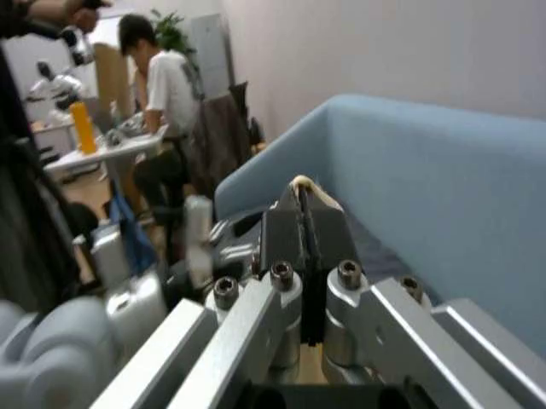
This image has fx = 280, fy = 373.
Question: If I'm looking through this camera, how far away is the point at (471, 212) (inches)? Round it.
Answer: 26 in

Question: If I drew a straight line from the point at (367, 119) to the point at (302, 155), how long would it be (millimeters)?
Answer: 414 mm

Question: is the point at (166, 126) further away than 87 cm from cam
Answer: Yep

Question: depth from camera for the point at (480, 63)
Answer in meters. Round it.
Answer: 0.71 m

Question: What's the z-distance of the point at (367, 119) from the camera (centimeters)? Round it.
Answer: 102 cm

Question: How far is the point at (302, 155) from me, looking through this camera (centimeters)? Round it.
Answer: 138 cm

